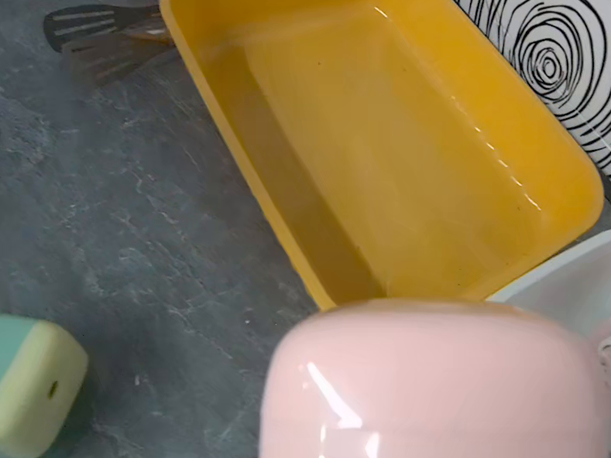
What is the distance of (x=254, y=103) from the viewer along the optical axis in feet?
1.587

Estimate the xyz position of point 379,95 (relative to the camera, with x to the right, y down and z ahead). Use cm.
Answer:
(7.3, -12.1, 49.4)

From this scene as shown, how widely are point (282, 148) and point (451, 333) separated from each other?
0.392m

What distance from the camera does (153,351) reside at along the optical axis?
0.378 metres

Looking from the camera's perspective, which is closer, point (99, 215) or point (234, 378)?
point (234, 378)

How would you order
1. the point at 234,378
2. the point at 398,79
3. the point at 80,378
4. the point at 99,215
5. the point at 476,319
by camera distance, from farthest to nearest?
the point at 398,79
the point at 99,215
the point at 234,378
the point at 80,378
the point at 476,319

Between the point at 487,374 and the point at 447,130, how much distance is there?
430 millimetres

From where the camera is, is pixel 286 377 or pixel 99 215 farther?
pixel 99 215

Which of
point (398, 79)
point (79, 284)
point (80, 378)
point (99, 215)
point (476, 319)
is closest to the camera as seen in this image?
point (476, 319)

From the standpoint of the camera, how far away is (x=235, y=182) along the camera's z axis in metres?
0.445

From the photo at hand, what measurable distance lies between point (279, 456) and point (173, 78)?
45.8 cm

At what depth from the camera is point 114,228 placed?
0.422 m

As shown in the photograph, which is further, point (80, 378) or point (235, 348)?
point (235, 348)

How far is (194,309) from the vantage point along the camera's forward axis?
392 millimetres

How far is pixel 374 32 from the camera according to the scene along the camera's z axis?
1.756 feet

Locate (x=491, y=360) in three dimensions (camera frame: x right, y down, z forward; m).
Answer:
(0.027, 0.018, 0.073)

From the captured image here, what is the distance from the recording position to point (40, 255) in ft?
1.345

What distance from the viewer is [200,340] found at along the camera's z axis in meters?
0.382

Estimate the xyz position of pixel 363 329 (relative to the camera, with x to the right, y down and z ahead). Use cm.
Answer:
(0.9, 1.4, 8.1)

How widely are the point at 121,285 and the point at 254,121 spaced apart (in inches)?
6.45

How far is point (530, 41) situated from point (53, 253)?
0.484 metres

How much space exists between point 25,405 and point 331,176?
24.9cm

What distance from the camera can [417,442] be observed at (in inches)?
2.83
